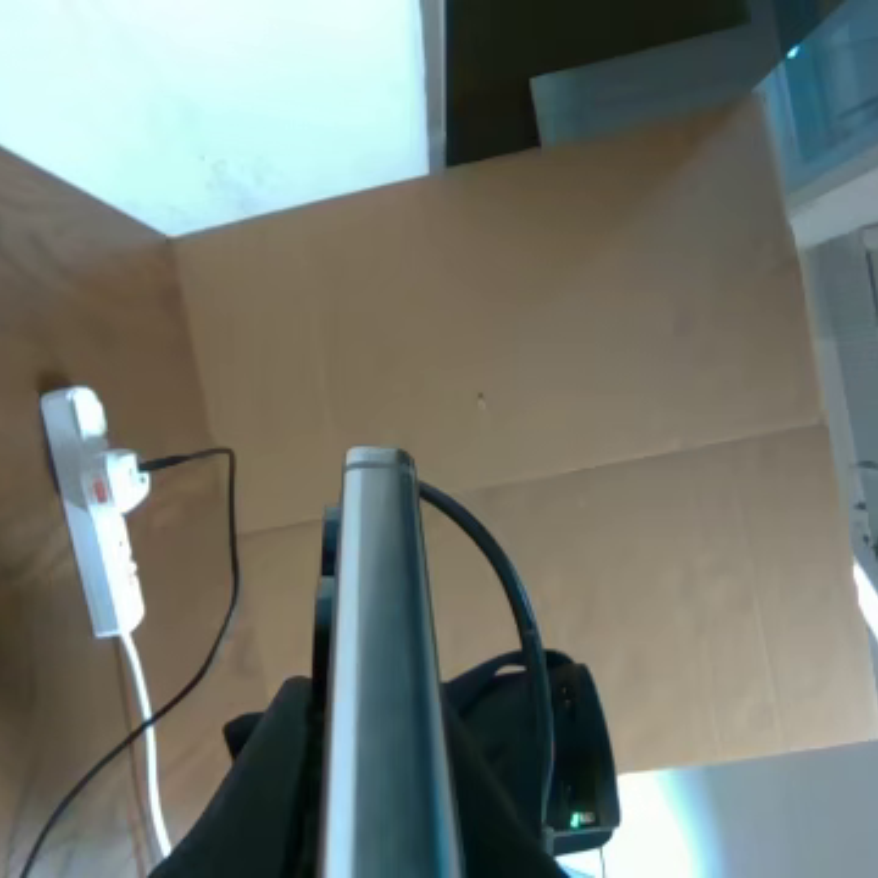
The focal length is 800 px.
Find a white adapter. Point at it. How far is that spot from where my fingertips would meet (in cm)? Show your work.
Where the fingertips would meet: at (359, 720), depth ≈ 9.5 cm
White adapter: at (103, 486), depth ≈ 61.8 cm
Forward = object depth − fingertip depth = 61.8 − 9.5 = 52.3 cm
Right of the fingertips ≈ -20.5 cm
Down from the fingertips ≈ 0.3 cm
Distance = √(forward² + right² + down²) = √(52.3² + (-20.5)² + 0.3²) = 56.2 cm
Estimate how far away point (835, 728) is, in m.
0.976
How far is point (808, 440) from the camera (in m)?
0.958
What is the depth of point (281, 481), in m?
1.061
